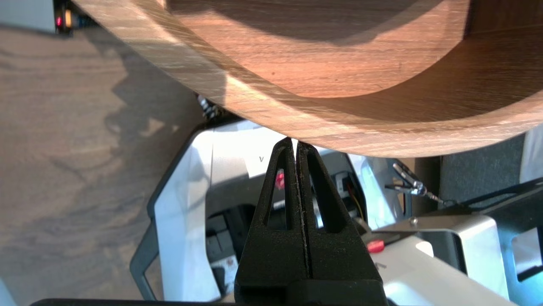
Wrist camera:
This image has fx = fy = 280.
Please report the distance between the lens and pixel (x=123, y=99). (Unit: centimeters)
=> 62.6 centimeters
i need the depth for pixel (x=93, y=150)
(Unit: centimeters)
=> 63.5 centimeters
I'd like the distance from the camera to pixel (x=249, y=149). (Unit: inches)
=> 17.9 inches
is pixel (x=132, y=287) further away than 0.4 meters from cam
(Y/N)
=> Y
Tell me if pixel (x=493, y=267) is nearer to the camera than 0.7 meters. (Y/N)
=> Y
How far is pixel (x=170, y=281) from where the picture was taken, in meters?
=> 0.497 meters
